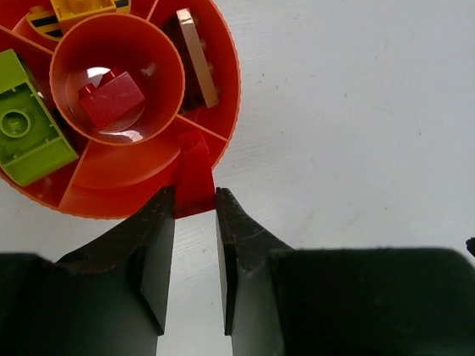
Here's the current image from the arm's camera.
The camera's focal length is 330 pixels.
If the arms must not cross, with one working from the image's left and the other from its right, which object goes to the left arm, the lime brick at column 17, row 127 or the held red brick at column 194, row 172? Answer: the lime brick
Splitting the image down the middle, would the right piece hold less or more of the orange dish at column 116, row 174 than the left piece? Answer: less
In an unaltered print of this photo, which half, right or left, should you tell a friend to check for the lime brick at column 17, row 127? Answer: left
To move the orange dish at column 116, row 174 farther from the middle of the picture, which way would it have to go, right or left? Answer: left
